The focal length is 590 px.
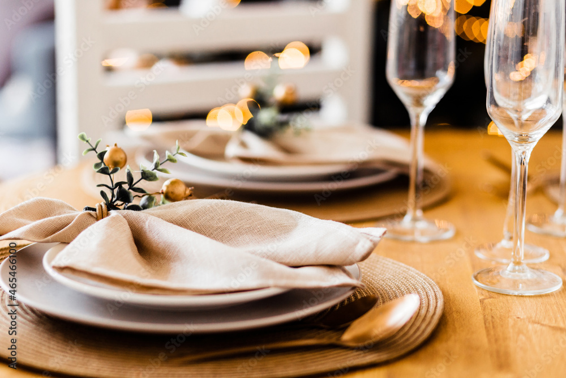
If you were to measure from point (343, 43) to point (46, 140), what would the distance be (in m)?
1.86

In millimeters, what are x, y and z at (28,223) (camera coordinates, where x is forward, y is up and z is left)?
(585, -34, 255)

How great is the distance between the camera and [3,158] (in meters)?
3.36

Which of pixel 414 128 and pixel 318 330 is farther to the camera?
pixel 414 128

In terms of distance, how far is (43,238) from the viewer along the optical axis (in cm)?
55

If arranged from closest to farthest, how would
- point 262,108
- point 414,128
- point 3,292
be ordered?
point 3,292 → point 414,128 → point 262,108

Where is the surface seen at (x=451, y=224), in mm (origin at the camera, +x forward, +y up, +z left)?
(856, -52, -247)

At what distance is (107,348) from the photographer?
0.46 metres

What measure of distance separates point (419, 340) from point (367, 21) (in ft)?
6.74

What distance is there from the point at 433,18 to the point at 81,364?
2.07 ft

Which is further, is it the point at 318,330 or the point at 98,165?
the point at 98,165

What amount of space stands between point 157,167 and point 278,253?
160 mm

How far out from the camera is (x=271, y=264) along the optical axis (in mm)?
473

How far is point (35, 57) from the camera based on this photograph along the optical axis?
3.14 m

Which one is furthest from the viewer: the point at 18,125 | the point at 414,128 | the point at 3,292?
the point at 18,125

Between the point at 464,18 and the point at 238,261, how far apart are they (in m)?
2.54

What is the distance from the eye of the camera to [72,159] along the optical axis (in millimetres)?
2008

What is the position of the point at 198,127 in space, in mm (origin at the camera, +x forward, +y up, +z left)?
(1141, 120, 164)

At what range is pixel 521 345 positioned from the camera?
1.61 feet

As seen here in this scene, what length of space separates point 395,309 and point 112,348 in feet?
0.77

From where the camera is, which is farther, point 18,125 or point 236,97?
point 18,125

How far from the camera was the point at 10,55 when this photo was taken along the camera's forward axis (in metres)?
4.54

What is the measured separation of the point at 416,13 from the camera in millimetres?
808
